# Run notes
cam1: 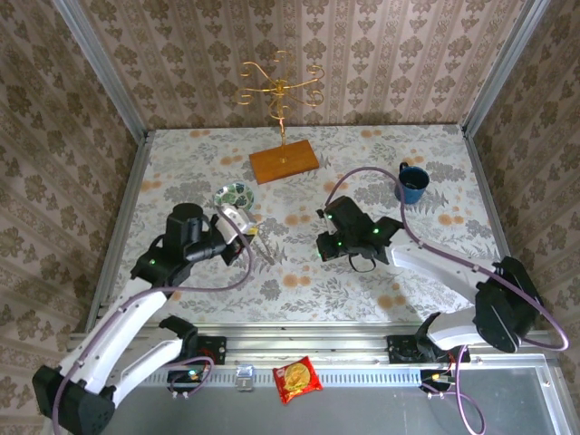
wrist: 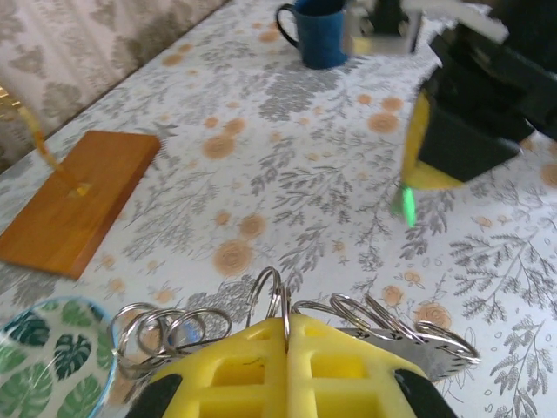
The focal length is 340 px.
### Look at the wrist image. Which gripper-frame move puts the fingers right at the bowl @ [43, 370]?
Left 21.4cm, down 18.8cm, forward 13.6cm.

